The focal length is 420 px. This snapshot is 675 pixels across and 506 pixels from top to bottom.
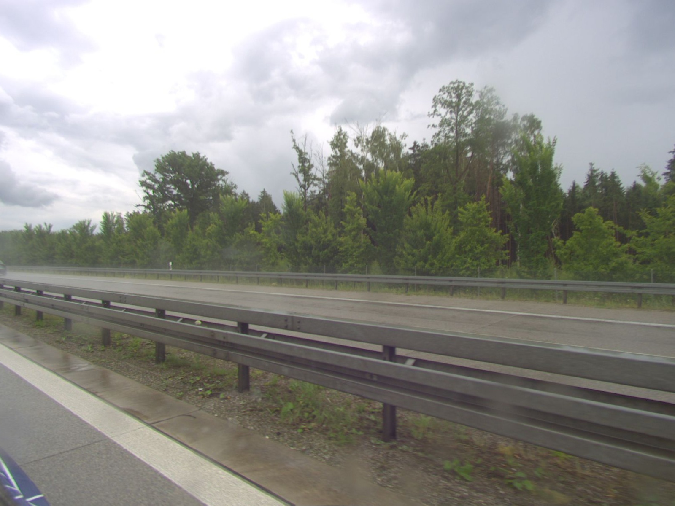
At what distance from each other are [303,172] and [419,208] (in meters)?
36.4

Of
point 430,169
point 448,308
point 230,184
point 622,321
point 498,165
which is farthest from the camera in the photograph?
point 230,184

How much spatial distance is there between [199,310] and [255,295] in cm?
451

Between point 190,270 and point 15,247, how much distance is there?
54150mm

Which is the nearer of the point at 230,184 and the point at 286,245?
the point at 286,245

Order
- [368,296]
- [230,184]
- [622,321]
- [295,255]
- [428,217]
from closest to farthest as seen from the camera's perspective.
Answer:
1. [622,321]
2. [368,296]
3. [428,217]
4. [295,255]
5. [230,184]

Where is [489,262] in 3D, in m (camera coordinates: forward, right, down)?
(18.82, 6.79, 0.42)

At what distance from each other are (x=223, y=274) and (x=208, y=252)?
8711 mm

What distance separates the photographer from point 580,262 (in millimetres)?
16706

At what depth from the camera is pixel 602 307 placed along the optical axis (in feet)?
41.7

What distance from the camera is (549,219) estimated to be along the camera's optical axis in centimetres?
1743

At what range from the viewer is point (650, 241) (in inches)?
635

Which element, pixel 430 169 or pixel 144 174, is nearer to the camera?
pixel 430 169

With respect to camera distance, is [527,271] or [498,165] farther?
[498,165]

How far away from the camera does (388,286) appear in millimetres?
22595

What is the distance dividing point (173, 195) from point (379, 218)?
2387 inches

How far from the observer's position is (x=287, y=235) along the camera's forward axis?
88.8 feet

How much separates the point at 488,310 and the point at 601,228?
24.0ft

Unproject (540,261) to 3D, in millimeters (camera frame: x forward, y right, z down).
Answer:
(17636, 8469, 351)

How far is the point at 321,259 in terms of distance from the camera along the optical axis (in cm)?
2468

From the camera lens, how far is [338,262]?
2487cm

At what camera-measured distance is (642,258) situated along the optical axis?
15.6 meters

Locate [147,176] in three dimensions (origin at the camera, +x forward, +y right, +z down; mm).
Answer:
(72222, -32744, -12810)
